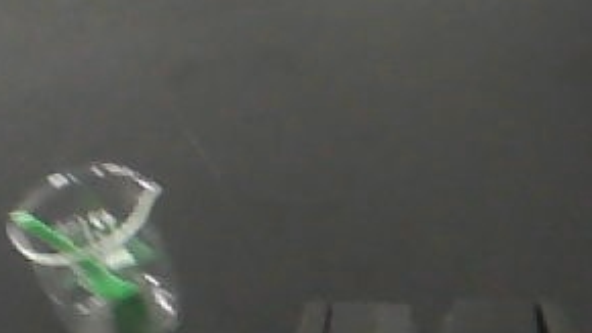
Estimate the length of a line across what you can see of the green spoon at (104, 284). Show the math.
Actual size ≈ 5.6 cm
Edges: (48, 223), (146, 330)
Size in pixels = √((146 − 48)² + (330 − 223)²) = 145 px
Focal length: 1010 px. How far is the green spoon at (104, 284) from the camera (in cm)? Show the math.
Depth = focal length × actual size / size in pixels = 1010 × 5.6 / 145 = 39.0 cm
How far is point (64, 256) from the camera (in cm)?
35.6
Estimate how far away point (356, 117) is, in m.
0.495
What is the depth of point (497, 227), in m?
0.423
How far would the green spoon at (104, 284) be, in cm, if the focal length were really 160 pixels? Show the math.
Depth = focal length × actual size / size in pixels = 160 × 5.6 / 145 = 6.2 cm
